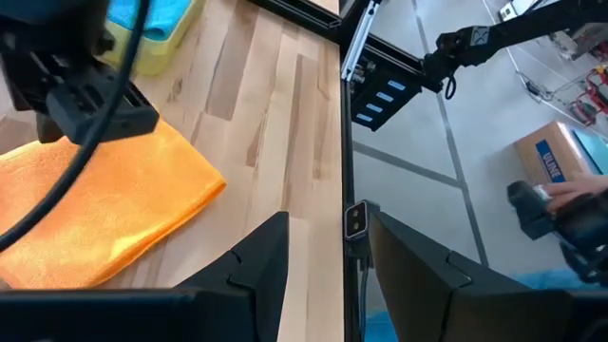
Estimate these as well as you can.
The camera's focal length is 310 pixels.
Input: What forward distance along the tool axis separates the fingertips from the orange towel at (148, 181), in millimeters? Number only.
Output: 222
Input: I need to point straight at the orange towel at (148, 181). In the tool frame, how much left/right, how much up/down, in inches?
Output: left: 7.4 / down: 2.8
